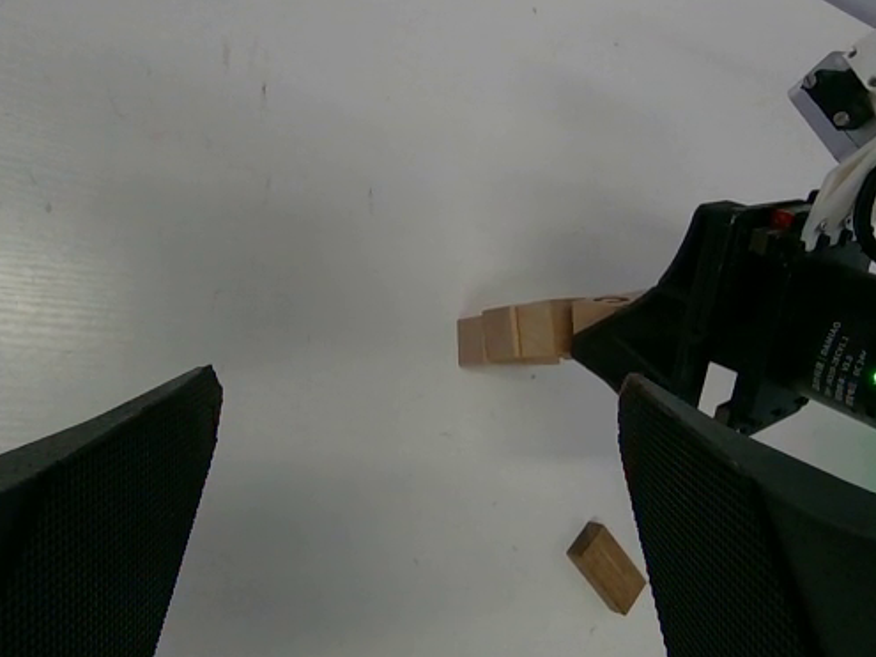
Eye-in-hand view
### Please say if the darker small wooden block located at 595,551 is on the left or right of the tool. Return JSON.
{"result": "right"}

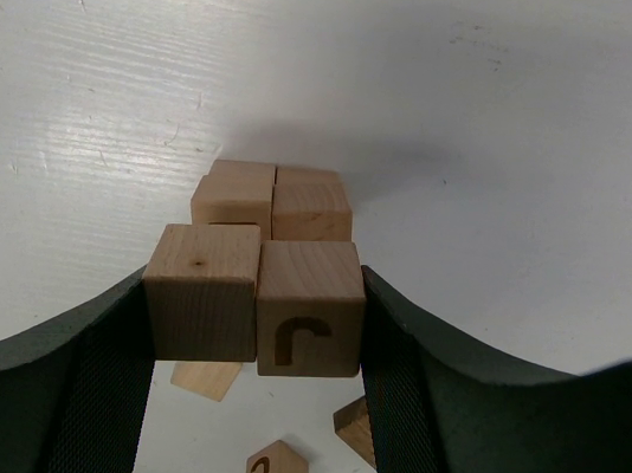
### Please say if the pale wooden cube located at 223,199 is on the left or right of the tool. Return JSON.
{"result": "left"}

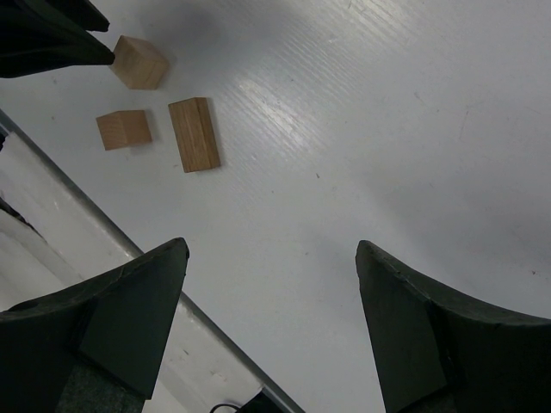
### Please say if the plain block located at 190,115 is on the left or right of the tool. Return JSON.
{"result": "left"}

